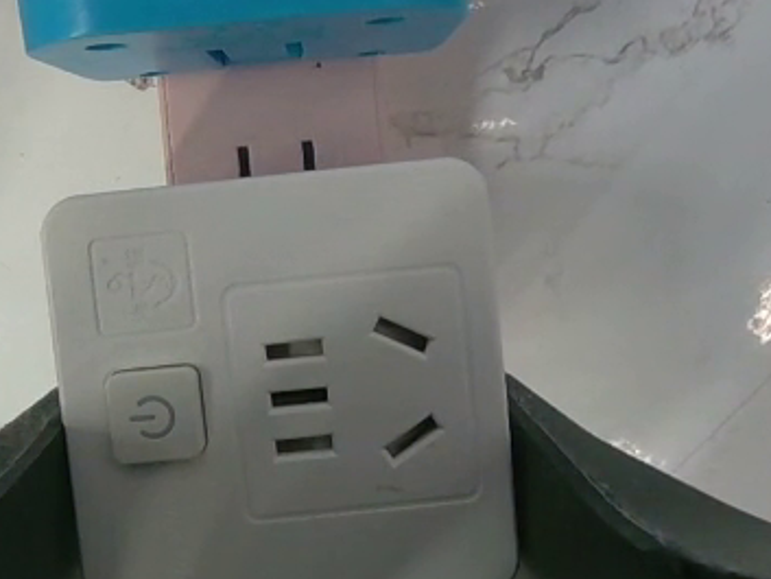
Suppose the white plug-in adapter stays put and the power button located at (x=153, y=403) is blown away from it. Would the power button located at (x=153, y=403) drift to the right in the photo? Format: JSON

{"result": "no"}

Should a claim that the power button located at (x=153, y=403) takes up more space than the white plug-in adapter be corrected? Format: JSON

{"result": "yes"}

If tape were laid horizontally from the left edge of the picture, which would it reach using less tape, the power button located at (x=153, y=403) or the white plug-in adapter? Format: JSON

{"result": "the power button"}

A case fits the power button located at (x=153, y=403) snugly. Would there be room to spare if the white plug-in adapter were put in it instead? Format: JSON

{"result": "no"}

